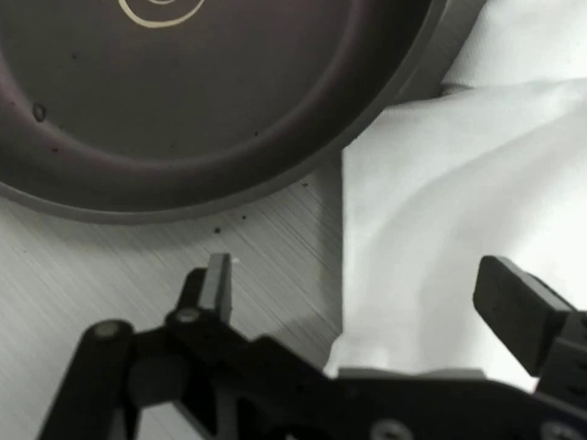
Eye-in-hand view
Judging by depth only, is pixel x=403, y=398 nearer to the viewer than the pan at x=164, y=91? Yes
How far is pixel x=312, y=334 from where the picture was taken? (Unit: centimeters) Approx. 26.2 cm
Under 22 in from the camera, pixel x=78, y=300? Yes
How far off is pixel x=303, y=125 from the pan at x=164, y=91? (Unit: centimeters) Approx. 8.9 cm
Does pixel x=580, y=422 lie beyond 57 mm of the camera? Yes
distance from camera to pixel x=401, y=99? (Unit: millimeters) Approx. 272 mm
